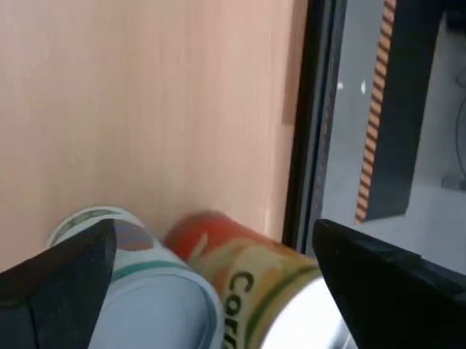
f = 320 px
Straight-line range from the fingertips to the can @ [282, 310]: 4.1 cm.
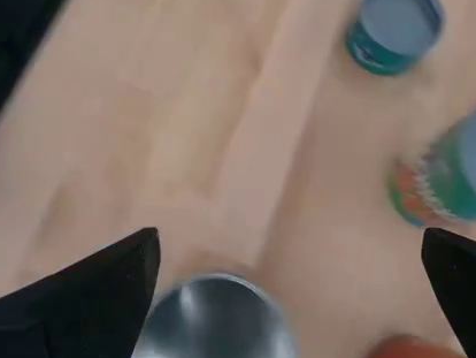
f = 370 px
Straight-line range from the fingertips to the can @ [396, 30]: 21.1 cm.
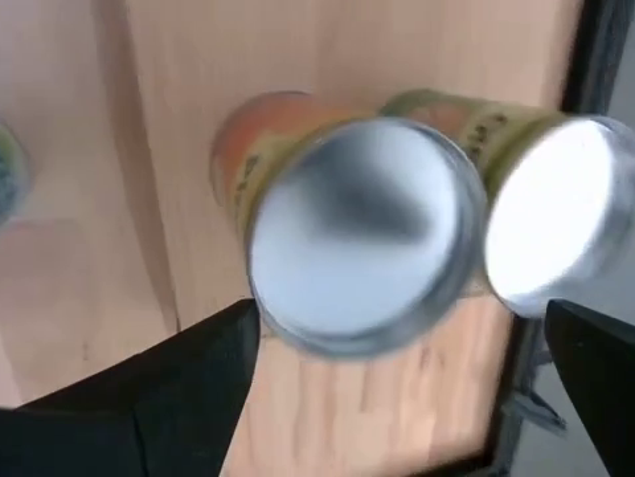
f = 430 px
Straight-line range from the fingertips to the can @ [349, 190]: 3.5 cm.
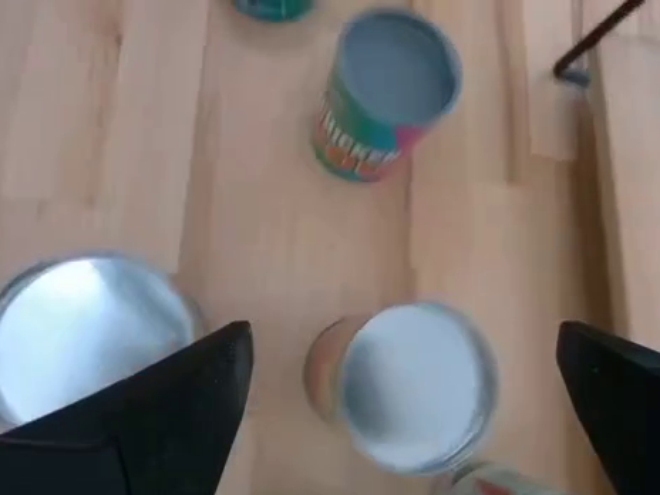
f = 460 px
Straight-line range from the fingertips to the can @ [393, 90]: 15.4 cm.
